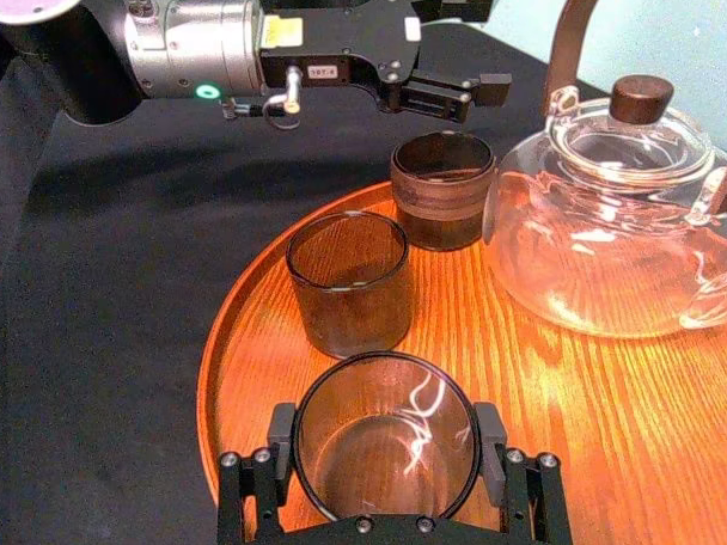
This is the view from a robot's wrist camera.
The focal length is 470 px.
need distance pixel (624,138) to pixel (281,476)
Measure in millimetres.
223 millimetres

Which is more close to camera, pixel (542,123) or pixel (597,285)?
pixel (597,285)

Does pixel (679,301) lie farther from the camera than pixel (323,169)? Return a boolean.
false

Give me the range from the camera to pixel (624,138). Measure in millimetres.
235 millimetres

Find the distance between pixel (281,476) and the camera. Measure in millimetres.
153 millimetres

